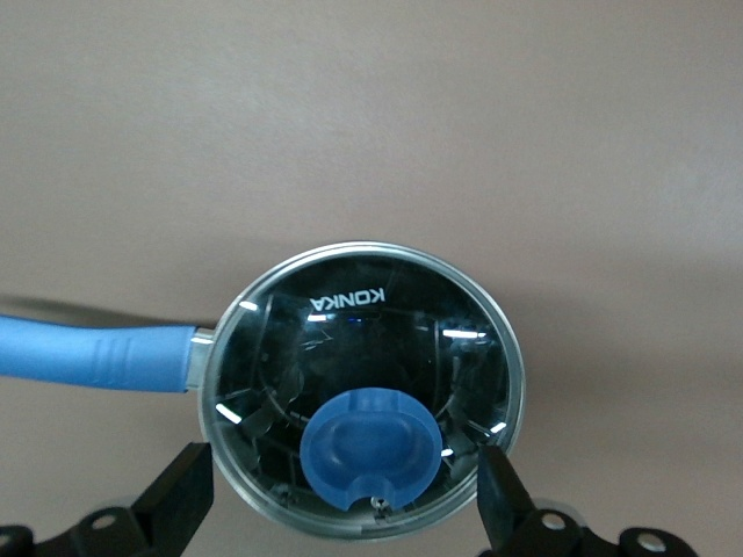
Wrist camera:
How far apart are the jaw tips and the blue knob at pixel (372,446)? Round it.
3 centimetres.
